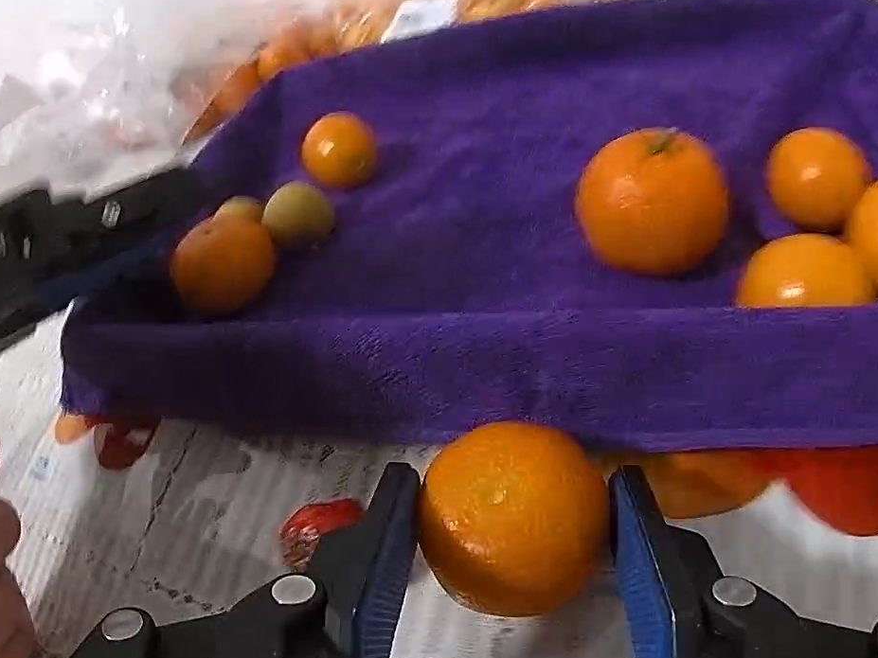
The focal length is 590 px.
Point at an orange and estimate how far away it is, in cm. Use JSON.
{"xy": [513, 517], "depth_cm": 10.2}
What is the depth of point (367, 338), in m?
0.13
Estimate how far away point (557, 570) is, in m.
0.10
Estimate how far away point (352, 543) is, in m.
0.09
